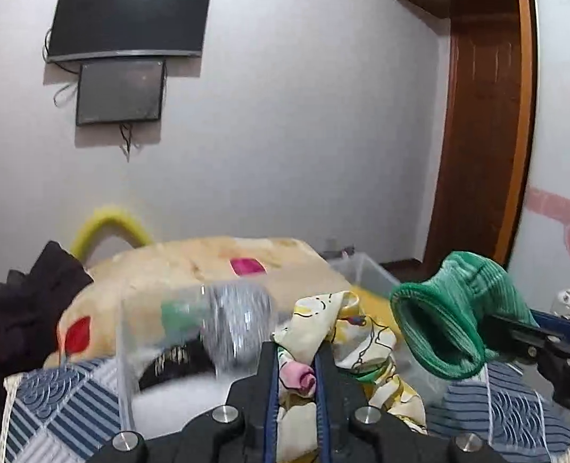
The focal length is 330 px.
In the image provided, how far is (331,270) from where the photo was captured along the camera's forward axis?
1.126 ft

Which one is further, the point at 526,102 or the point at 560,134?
the point at 526,102

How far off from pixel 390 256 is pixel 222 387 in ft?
7.765

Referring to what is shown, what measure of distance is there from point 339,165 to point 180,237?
1.008 m

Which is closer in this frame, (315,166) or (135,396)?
(135,396)

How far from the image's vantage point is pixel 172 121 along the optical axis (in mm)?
1434

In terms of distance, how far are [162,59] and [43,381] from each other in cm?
142.1

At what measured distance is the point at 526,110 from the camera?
1013 mm

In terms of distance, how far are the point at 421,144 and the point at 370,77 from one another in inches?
26.15

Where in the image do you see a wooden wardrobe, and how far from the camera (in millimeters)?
(484,112), 1793 millimeters

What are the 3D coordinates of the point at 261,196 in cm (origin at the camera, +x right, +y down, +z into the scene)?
(-12.9, -18.9, 176.0)

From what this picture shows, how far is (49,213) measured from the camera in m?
1.260

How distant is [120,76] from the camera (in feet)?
3.918

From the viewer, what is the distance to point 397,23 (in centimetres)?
180.5

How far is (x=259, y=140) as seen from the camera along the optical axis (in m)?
1.662

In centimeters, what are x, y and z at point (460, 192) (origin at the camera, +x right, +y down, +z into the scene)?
(121.1, -30.1, 204.4)

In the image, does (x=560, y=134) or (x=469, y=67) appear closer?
(x=560, y=134)

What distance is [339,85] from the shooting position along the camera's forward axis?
176.5 cm
